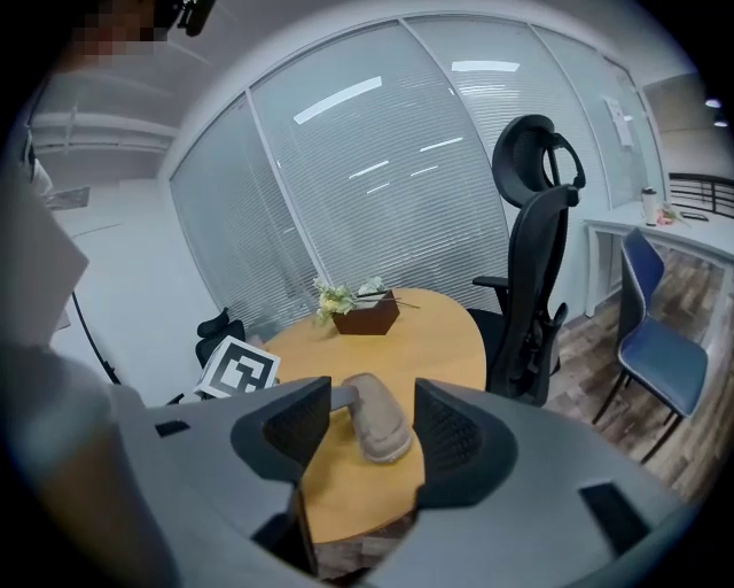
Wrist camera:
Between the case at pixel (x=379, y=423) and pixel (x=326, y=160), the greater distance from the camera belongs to pixel (x=326, y=160).
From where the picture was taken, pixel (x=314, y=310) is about 112.2cm away.
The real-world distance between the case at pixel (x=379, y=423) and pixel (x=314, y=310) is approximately 99.9cm.
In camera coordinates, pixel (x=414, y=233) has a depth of 85.7cm.
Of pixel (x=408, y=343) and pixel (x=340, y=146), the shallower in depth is pixel (x=408, y=343).
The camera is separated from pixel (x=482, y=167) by 67.6cm.
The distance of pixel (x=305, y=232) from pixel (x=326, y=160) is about 41.1cm.
